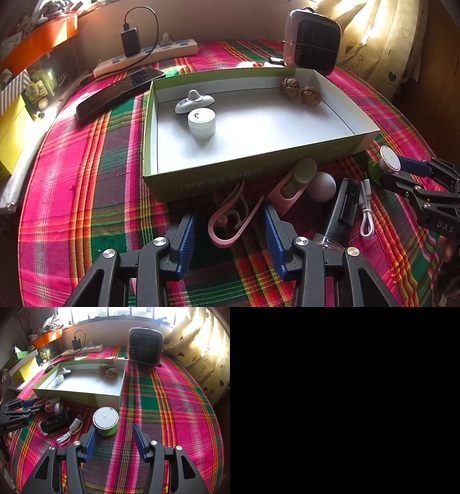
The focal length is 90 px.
what is distance of the grey fan heater near <145, 346> to the camera
(Unit: centimeters) No need to be exact. Tell me briefly.
Roughly 22 centimetres.

Work out how far the spot at <81, 358> is from the camera's viewpoint. (Unit: centimeters) No need to be exact. Tell me briefly.
Maybe 34 centimetres.

Estimate the true distance between the spot at <168, 387> and the grey fan heater near <145, 346>. (Unit: centimeters) No need to be exact. Tell me briefly.
The distance is about 14 centimetres.

